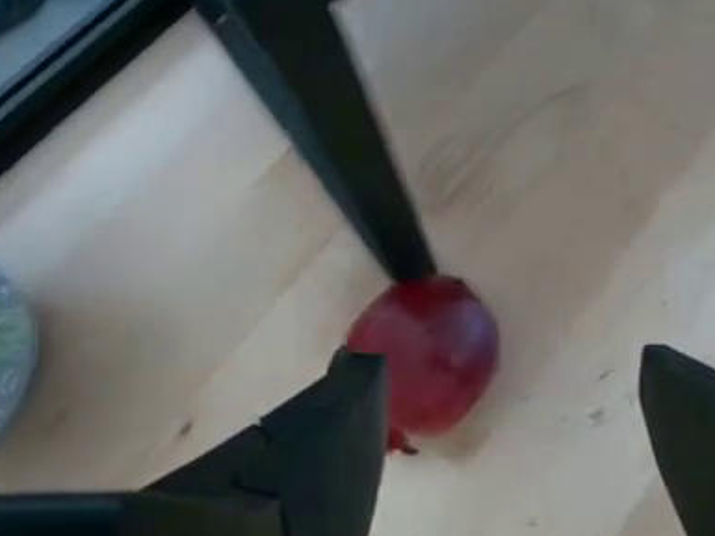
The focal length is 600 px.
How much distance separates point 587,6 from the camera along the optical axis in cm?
25.5

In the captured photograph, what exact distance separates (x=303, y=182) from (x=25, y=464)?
0.146 meters

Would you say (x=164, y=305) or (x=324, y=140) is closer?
(x=324, y=140)

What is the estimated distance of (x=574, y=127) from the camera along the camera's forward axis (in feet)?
0.755

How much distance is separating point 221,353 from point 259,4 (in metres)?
0.155

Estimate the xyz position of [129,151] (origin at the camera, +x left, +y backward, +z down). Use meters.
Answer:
(0.103, -0.295, -0.054)

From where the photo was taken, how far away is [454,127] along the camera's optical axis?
247mm

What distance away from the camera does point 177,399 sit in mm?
231

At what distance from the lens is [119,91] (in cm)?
31.4

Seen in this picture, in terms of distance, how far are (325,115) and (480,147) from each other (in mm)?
127

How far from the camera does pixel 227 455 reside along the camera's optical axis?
6.9cm

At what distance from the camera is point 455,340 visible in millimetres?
167

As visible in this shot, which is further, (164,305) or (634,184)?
(164,305)

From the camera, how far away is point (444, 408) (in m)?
0.170

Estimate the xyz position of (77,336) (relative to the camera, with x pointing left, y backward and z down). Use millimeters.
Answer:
(109, -258, 27)

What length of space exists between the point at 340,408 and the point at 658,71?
21.9 centimetres

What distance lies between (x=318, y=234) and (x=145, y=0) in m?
0.162

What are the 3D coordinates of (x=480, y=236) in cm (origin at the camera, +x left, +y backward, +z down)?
(-4.6, -22.2, -1.2)

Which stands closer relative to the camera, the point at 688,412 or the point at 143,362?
the point at 688,412

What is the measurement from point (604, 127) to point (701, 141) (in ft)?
0.121

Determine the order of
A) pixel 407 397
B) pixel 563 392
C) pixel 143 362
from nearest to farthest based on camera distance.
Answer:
pixel 407 397
pixel 563 392
pixel 143 362

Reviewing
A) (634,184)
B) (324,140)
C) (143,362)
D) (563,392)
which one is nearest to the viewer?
(324,140)

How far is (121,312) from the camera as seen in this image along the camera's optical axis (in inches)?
10.10
